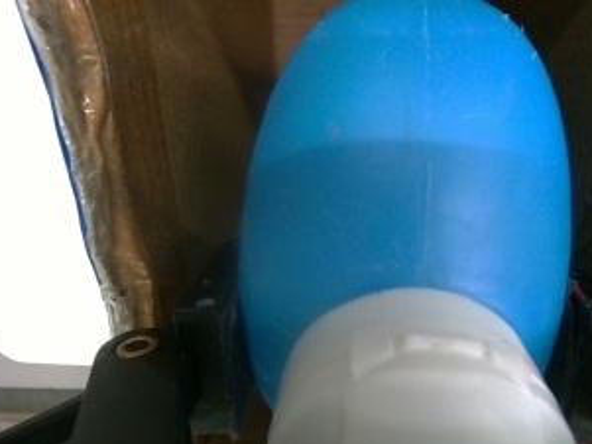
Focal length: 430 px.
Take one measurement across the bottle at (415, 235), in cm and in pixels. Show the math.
Real span ≈ 5.7 cm
Edge pixels: (243, 239), (569, 232)
Span in pixels = √((569 − 243)² + (239 − 232)²) = 326 px
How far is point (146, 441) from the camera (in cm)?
5.2
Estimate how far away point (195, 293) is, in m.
0.076
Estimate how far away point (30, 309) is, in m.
0.298
